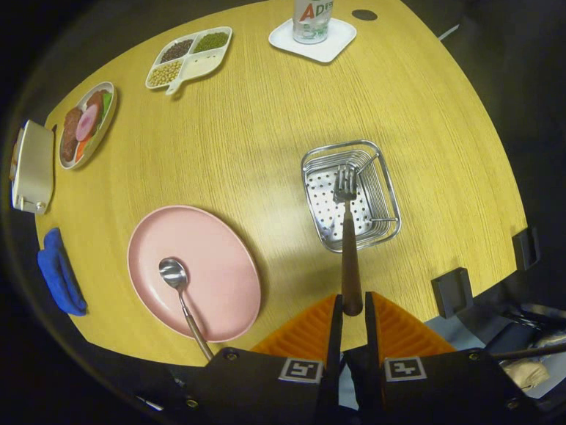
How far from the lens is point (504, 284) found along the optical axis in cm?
92.1

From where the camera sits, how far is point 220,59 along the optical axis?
1.054 feet

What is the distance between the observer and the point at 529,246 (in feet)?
0.765

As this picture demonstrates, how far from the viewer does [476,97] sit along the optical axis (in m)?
0.283

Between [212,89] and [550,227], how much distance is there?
2.808 feet

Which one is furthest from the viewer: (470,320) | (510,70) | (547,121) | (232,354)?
(470,320)

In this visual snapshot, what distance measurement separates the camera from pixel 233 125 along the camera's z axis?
1.048ft

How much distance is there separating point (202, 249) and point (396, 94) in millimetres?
390

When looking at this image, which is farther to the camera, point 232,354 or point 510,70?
point 510,70

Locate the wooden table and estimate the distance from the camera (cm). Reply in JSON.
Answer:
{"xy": [264, 127], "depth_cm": 31.5}

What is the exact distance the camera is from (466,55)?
14.11 inches

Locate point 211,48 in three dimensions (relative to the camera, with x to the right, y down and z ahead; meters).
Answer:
(-0.173, -0.335, 0.325)

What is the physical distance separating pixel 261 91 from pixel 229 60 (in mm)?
120

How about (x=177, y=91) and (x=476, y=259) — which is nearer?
(x=476, y=259)

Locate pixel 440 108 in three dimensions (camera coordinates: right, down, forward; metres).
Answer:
(0.248, -0.202, 0.291)

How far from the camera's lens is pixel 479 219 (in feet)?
0.889

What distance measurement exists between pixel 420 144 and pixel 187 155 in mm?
347

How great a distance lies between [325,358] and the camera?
78 millimetres
